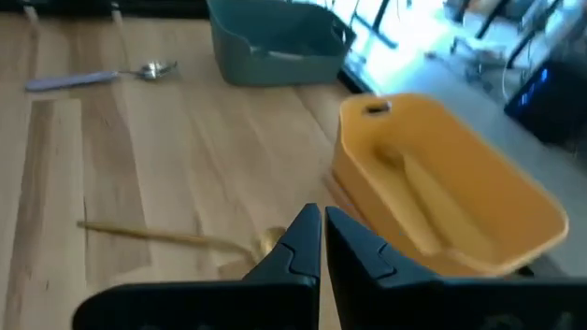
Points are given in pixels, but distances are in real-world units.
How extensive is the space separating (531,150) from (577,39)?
1.041 meters

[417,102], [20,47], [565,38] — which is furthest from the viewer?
[565,38]

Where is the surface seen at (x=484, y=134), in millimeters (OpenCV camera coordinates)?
(1401, -226, 2172)

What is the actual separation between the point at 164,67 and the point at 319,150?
24.5 centimetres

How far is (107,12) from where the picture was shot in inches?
19.10

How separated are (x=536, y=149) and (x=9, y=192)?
2.807m

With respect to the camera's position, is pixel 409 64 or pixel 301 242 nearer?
pixel 301 242

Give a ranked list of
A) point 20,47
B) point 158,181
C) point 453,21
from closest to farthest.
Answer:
point 158,181
point 20,47
point 453,21

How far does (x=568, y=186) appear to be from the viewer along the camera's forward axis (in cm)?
194.1

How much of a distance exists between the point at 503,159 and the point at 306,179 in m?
0.202

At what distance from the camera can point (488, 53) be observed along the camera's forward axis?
113.77 inches

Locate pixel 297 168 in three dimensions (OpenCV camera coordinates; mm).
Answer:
(5, 4, 344)

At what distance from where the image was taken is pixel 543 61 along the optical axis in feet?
7.354

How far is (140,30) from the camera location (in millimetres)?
486

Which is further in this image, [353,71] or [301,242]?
[353,71]

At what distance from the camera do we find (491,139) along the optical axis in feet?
7.020

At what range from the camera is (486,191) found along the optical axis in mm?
318

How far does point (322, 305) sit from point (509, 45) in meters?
4.004

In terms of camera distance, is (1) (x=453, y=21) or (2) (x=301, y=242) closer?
(2) (x=301, y=242)

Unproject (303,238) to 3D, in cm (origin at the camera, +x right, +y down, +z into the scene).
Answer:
(0.3, 1.8, 7.6)

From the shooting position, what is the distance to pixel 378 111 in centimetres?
35.3

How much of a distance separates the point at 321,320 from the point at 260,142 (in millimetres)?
204

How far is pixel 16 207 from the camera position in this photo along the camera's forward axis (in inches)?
9.78
